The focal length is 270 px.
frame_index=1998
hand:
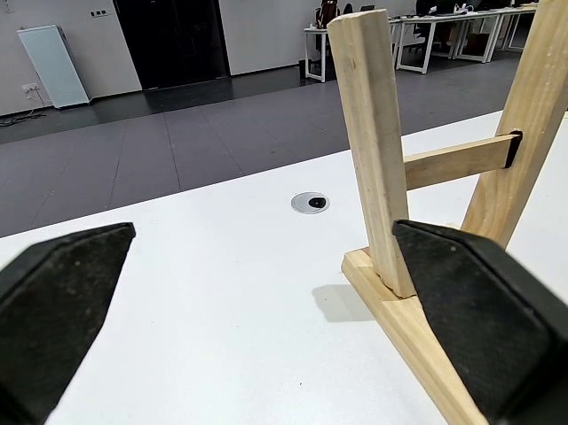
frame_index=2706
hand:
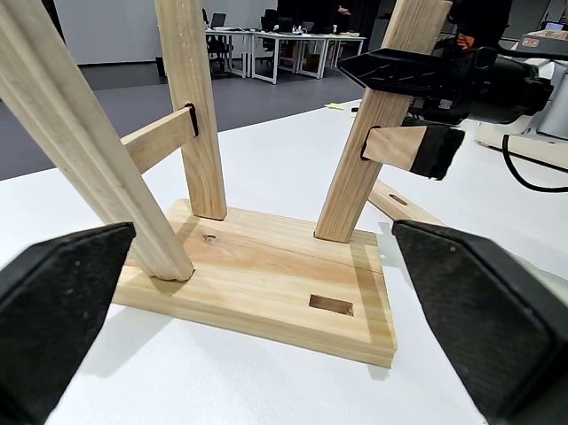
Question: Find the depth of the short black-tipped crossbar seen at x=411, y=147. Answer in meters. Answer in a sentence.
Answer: The range from the camera to the short black-tipped crossbar seen at x=411, y=147 is 0.173 m.

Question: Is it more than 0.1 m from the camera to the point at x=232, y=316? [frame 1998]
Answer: yes

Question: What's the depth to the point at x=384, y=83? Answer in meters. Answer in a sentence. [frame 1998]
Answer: The camera sees the point at x=384, y=83 at a depth of 0.153 m.

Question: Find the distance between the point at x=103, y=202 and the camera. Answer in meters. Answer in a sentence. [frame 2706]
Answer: The z-distance from the camera to the point at x=103, y=202 is 0.160 m.

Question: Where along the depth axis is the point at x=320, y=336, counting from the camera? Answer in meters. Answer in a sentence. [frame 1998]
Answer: The distance between the lens and the point at x=320, y=336 is 0.247 m.

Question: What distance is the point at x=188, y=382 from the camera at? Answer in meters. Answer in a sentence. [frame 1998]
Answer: From where the picture was taken, the point at x=188, y=382 is about 0.224 m away.

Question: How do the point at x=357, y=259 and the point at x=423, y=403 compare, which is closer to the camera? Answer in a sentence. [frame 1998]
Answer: The point at x=357, y=259 and the point at x=423, y=403 differ in depth, and the closer of them is the point at x=423, y=403.

